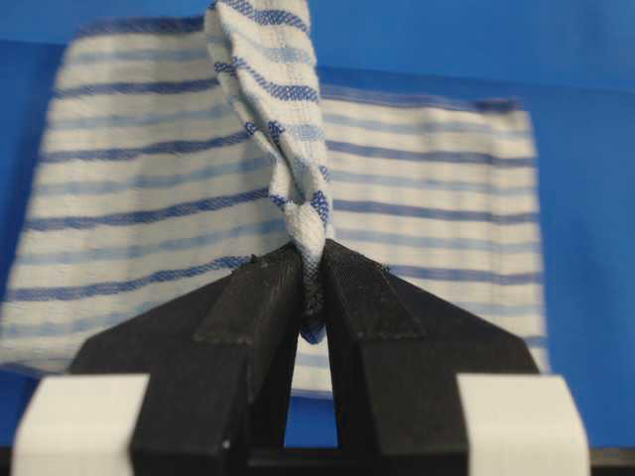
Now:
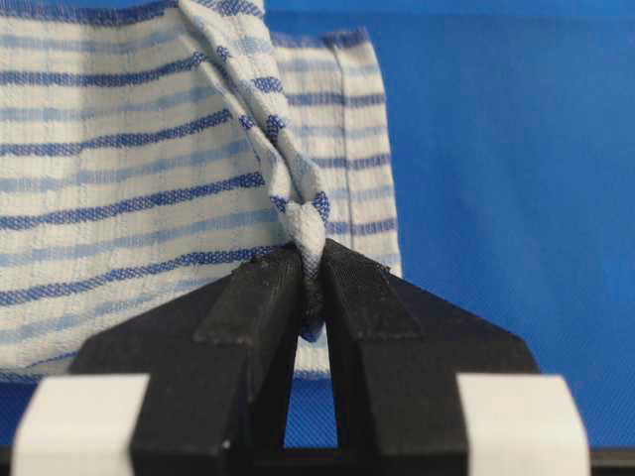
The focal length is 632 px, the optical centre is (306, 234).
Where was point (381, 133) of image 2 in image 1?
[528, 193]
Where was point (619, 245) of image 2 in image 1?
out of view
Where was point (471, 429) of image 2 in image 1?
on the gripper
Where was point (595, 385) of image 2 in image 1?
out of view
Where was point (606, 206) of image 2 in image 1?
out of view
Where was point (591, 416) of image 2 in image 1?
out of view
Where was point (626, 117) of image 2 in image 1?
out of view
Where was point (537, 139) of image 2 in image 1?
out of view
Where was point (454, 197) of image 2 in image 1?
[585, 259]
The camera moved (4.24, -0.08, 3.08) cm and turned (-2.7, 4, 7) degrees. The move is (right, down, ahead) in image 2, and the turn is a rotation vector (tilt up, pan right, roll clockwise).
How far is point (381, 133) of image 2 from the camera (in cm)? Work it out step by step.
Match in image 1: (528, 193)
Lens distortion: small
Without the rotation = (528, 193) rotated by (2.7, -4, -7) degrees = (472, 141)
Shift in x = 472 - 381 = 91 px
Pixels from centre = 472 - 306 = 166 px
Depth = (focal length * move right - pixels from centre * move ahead) / shift = (632 * 4.24 - 166 * 3.08) / 91 = (2679.68 - 511.28) / 91 = 2168.4 / 91 = 23.8 cm
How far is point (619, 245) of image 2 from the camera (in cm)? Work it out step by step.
Match in image 1: out of view, so can't triangulate
Estimated depth ~ 24.9 cm
